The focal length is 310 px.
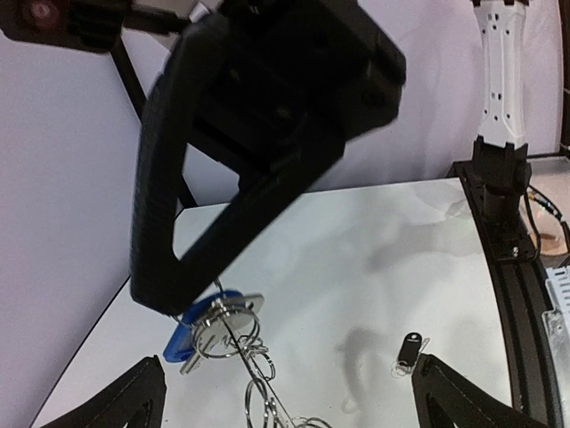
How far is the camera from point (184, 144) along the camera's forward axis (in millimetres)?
83

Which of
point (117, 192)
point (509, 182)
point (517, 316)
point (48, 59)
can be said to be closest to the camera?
point (517, 316)

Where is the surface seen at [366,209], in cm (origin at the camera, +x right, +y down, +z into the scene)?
(17.2, -1.0, 57.8)

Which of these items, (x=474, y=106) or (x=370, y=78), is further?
(x=474, y=106)

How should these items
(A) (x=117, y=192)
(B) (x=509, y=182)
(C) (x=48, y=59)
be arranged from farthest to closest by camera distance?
(A) (x=117, y=192), (C) (x=48, y=59), (B) (x=509, y=182)

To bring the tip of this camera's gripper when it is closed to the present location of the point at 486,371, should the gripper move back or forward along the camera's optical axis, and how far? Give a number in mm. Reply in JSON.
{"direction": "forward", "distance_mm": 162}

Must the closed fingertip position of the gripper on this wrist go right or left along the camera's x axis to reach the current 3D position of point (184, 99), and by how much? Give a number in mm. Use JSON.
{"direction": "left", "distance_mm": 29}

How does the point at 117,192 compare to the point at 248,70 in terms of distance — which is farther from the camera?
the point at 117,192

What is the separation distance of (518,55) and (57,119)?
0.804 metres

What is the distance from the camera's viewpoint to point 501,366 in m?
0.249

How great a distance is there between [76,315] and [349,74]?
674 millimetres

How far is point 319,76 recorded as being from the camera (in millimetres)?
93

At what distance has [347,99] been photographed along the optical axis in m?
0.091

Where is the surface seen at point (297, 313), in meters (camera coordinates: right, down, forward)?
(0.028, 0.142, 0.426)

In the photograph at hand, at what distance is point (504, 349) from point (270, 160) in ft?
1.166

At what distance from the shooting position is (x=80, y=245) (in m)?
0.557

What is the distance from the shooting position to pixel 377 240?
0.496m

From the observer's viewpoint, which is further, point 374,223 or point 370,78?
point 374,223

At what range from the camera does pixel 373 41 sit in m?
0.084

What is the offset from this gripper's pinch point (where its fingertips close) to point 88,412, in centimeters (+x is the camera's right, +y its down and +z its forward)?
(-5.0, -0.5, -3.7)

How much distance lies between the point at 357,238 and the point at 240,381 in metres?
0.303

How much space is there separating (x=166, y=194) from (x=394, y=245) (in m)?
0.453

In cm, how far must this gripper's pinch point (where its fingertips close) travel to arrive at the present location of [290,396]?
27.9

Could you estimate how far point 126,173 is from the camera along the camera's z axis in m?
0.689

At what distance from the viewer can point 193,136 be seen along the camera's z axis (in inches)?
4.16

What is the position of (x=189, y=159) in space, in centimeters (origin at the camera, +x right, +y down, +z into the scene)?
(-23.9, -15.0, 79.3)

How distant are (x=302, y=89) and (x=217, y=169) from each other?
709mm
